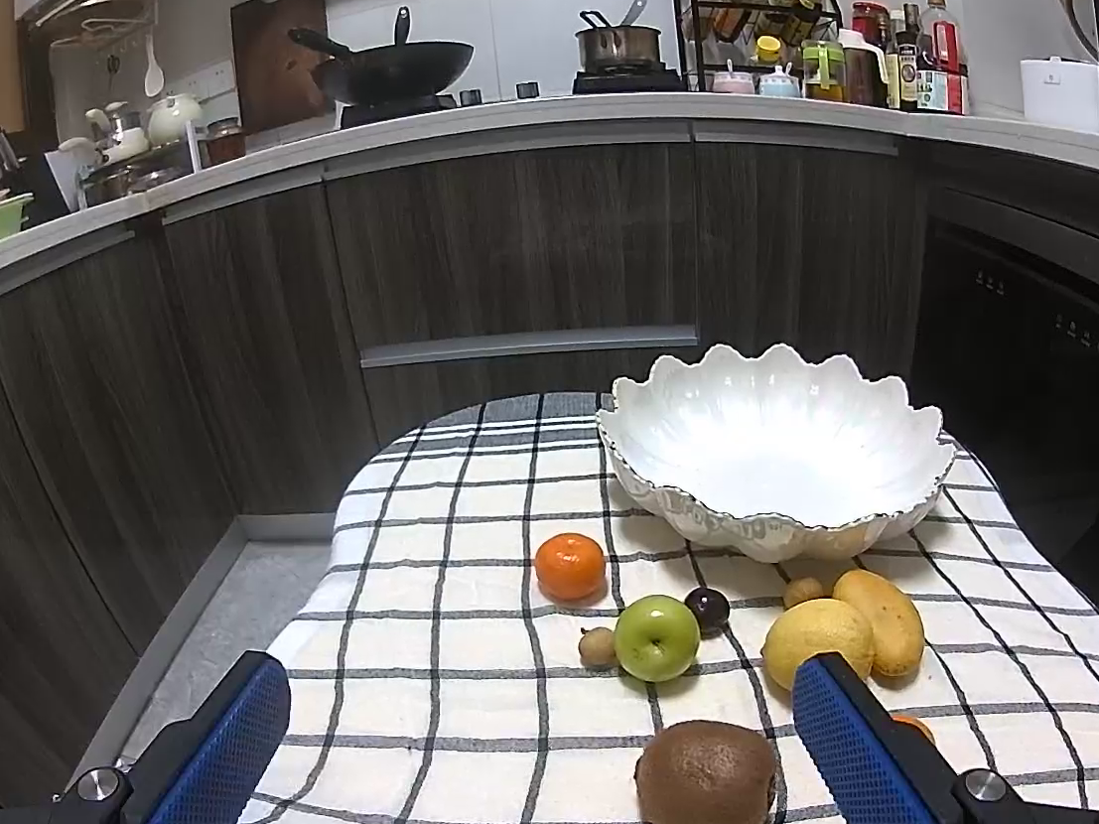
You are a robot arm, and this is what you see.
To get the lemon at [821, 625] out of the picture by the shortest sideways route, do I slide it right or left?
Answer: right
With y measured upward from the image's bottom edge, which of the green apple or the brown kiwi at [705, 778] comes first when sorting by y ascending?
Answer: the brown kiwi
If the camera pans right, will the lemon drift toward the middle of the frame?
Answer: yes
Suppose two copies of the white scalloped bowl at [776, 456] slid sideways at the same speed in opposite directions. Which way, right or left, is the one that exits the photo first going?
Answer: right
Tapping the white scalloped bowl at [776, 456] on its left edge sends it which way, toward the centre or away from the centre of the image?
Answer: away from the centre
